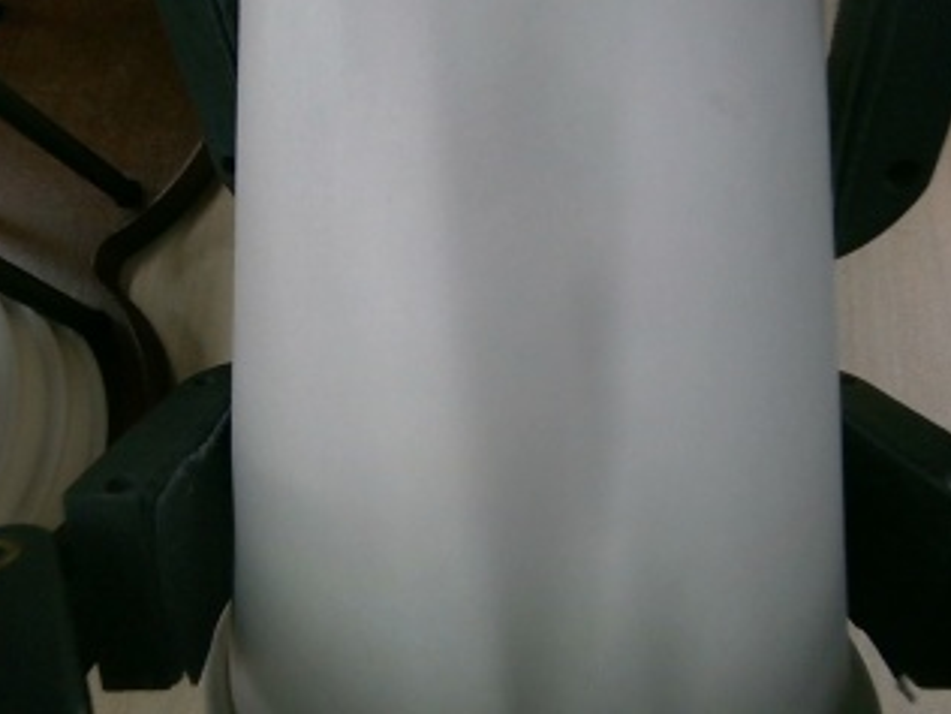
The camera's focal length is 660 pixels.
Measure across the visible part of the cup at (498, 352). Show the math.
Real span ≈ 6.0 cm
Edge pixels: (236, 352), (835, 352)
Apparent span = 835 - 236 = 599 px
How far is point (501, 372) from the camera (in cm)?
5.5
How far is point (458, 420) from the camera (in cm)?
5.6
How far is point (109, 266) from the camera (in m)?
0.179
